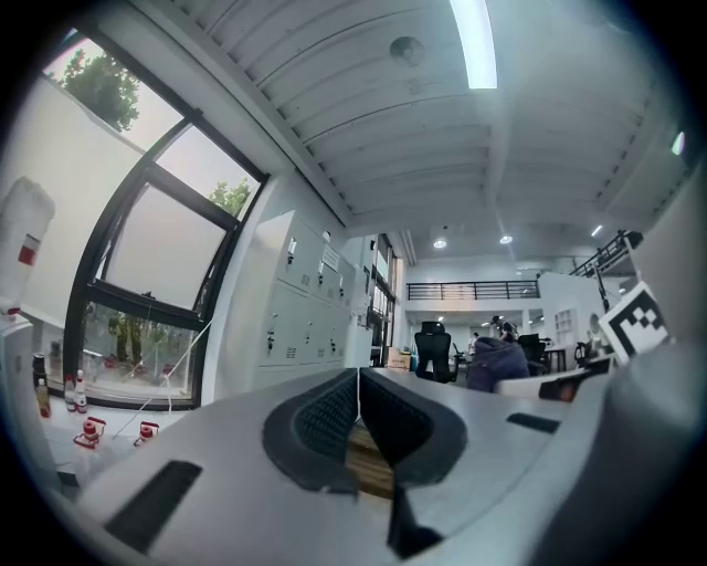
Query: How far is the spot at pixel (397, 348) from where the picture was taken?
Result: 5.15 m
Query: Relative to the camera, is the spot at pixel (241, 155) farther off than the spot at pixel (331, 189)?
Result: nope
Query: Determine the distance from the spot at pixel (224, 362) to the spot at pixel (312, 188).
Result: 1.88 m
